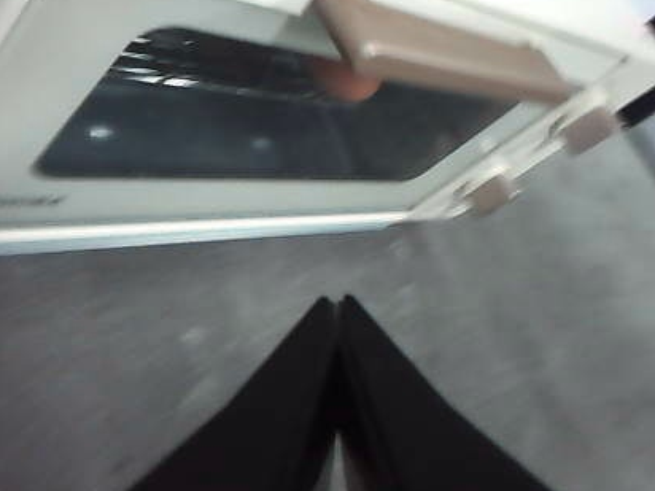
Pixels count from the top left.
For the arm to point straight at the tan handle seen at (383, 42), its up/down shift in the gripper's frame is 2.4 centimeters up.
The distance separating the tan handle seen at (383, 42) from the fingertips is 11.0 centimeters.
